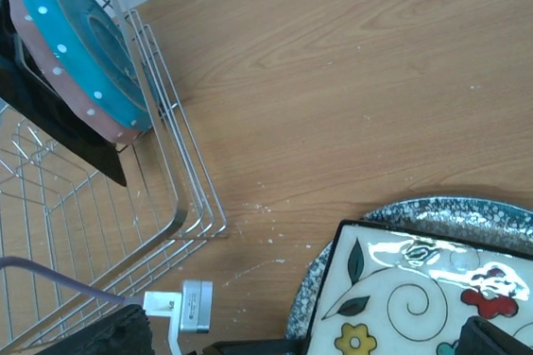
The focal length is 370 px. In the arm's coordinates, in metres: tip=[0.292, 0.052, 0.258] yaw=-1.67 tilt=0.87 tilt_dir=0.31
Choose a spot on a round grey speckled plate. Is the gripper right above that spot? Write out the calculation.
Round grey speckled plate: at (492, 220)
Going straight down, the gripper lands at: (432, 315)
Gap right in the image ≈ 0.053 m
Gap up in the image ≈ 0.073 m
Image right, in the arm's axes = (cos(yaw), sin(yaw)) = (cos(-1.67), sin(-1.67)) = (-0.099, -0.995)
Image up, in the arm's axes = (-sin(yaw), cos(yaw)) = (0.995, -0.099)
Move = gap right × image right + gap up × image up = 0.053 × (-0.099, -0.995) + 0.073 × (0.995, -0.099) = (0.067, -0.060) m
Goal = tip + move = (0.292, 0.052) + (0.067, -0.060) = (0.359, -0.008) m
Distance to move = √(0.067² + (-0.060)²) = 0.090 m
Lined up (within 0.02 m)? 0.090 ≥ 0.02, so no
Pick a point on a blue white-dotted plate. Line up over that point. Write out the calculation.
Blue white-dotted plate: at (85, 51)
Going straight down, the gripper lands at: (432, 315)
Gap right in the image ≈ -0.281 m
Gap up in the image ≈ 0.247 m
Image right, in the arm's axes = (cos(yaw), sin(yaw)) = (cos(-1.67), sin(-1.67)) = (-0.099, -0.995)
Image up, in the arm's axes = (-sin(yaw), cos(yaw)) = (0.995, -0.099)
Move = gap right × image right + gap up × image up = -0.281 × (-0.099, -0.995) + 0.247 × (0.995, -0.099) = (0.274, 0.255) m
Goal = tip + move = (0.292, 0.052) + (0.274, 0.255) = (0.566, 0.307) m
Distance to move = √(0.274² + 0.255²) = 0.374 m
Lined up before the move (within 0.02 m)? 0.374 ≥ 0.02, so no
